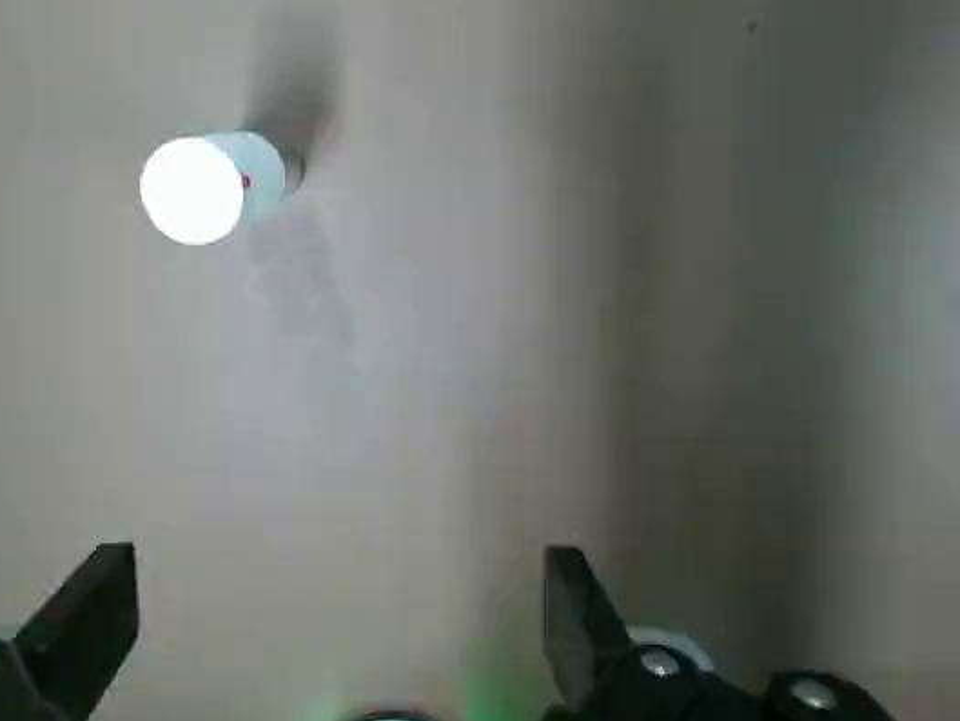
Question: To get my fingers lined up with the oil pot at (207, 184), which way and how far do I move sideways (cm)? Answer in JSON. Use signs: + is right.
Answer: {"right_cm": -9.6}

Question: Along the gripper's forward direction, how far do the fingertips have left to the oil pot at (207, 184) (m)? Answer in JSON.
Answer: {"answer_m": 0.258}

